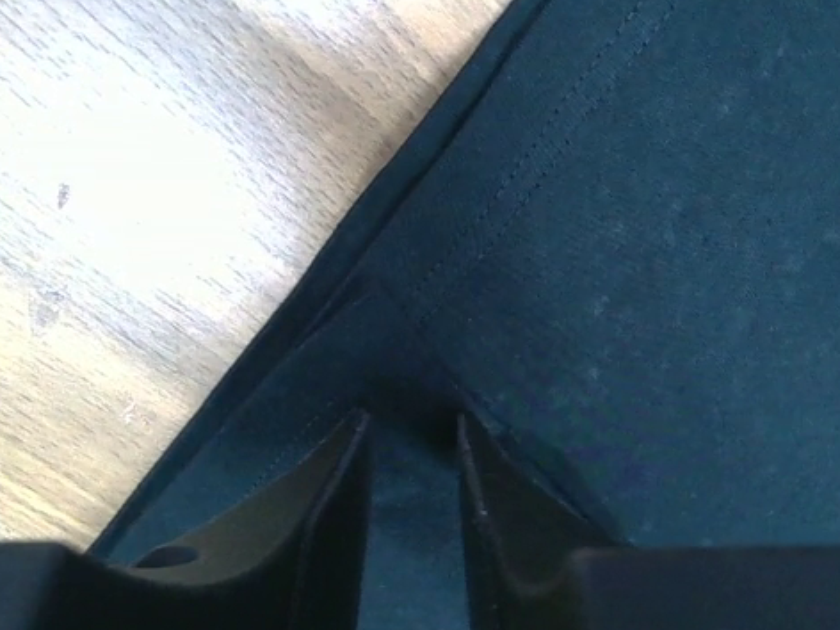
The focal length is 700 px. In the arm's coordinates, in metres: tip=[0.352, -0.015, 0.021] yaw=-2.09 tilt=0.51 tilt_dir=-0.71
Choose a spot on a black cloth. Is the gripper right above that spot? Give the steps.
Black cloth: pixel (687, 235)
Spot straight below the gripper: (408, 414)
Offset right in the picture ~ 0.058 m
Offset up in the picture ~ 0.039 m
Picture right, in the arm's axes = (cos(yaw), sin(yaw)) = (cos(-2.09), sin(-2.09)) = (-0.496, -0.868)
Picture up, in the arm's axes = (-sin(yaw), cos(yaw)) = (0.868, -0.496)
Move = offset right * picture right + offset up * picture up = 0.058 * (-0.496, -0.868) + 0.039 * (0.868, -0.496) = (0.005, -0.070) m
New position = tip + move = (0.352, -0.015) + (0.005, -0.070) = (0.357, -0.085) m
Distance to move = sqrt(0.005**2 + (-0.070)**2) = 0.070 m
Lined up (within 0.02 m)? 0.070 >= 0.02, so no
